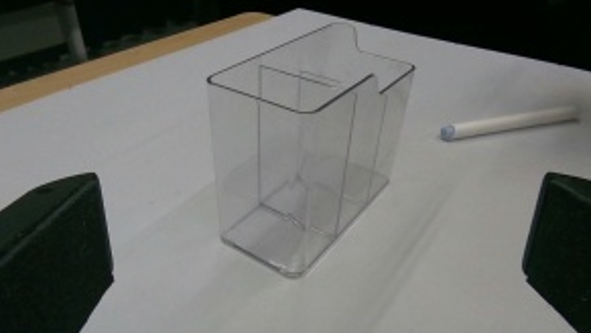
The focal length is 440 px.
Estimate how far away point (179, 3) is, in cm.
262.7
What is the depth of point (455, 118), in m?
0.420
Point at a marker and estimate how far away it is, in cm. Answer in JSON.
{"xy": [494, 124], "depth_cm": 38.7}
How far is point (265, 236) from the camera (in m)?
0.248
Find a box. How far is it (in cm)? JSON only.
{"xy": [287, 218], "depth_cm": 23.0}
